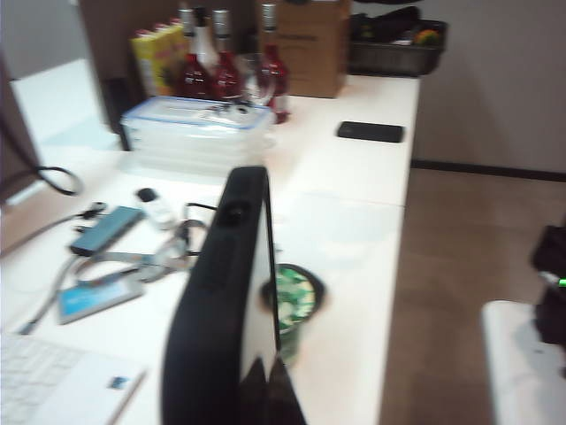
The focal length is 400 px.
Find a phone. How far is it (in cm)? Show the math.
Pixel: (350, 130)
Edge pixels: (338, 129), (402, 134)
Apparent size = sqrt((402 - 338)^2 + (134 - 129)^2) = 64 px
Physical size ≈ 15.8 cm
Distance from the camera = focal length * physical size / apparent size = 400 * 15.8 / 64 = 98.8 cm
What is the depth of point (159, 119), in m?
0.814
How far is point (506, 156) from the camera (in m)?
2.260
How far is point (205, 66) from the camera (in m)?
1.008
